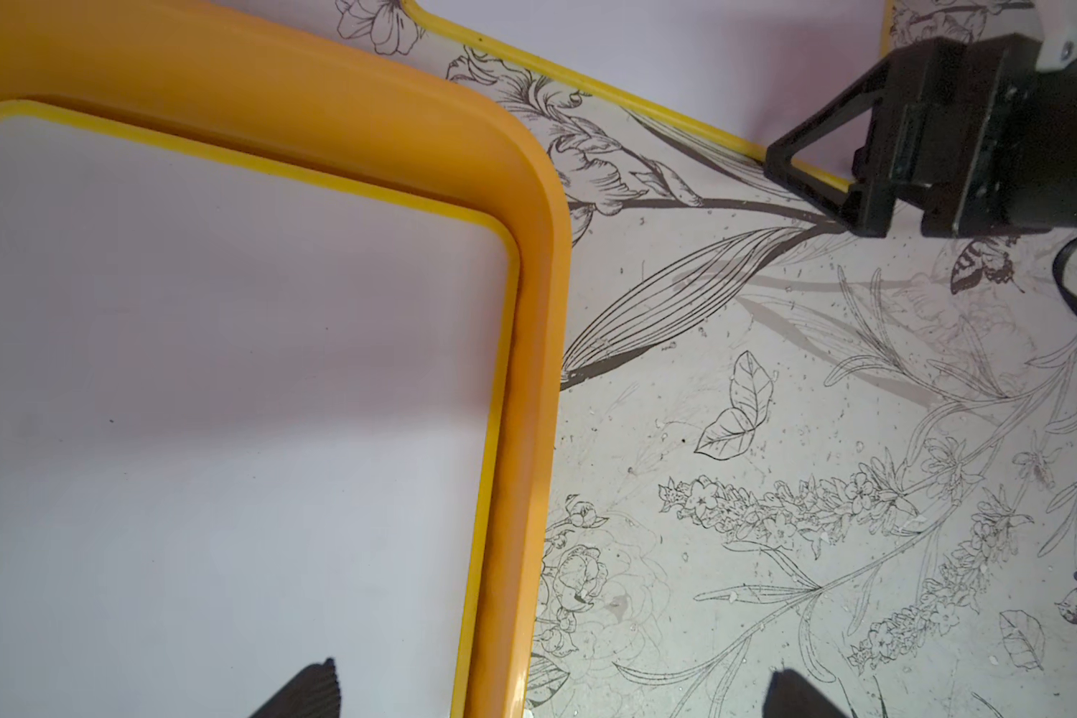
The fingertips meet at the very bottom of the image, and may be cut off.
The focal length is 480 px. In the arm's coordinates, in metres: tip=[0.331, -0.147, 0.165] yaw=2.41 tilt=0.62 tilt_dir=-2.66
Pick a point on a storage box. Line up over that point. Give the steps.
Storage box: at (533, 446)
Going straight down, the gripper lands at: (486, 573)
Offset right in the image ≈ 0.013 m
Offset up in the image ≈ 0.051 m
Image right, in the arm's axes = (cos(yaw), sin(yaw)) = (cos(2.41), sin(2.41)) = (-0.744, 0.668)
Image up, in the arm's axes = (-sin(yaw), cos(yaw)) = (-0.668, -0.744)
Move = offset right · image right + offset up · image up = 0.013 · (-0.744, 0.668) + 0.051 · (-0.668, -0.744) = (-0.044, -0.029) m
Goal = tip + move = (0.331, -0.147) + (-0.044, -0.029) = (0.287, -0.176) m
Length of the move = √((-0.044)² + (-0.029)²) = 0.053 m
Lined up before moving (within 0.02 m)? 0.053 ≥ 0.02, so no
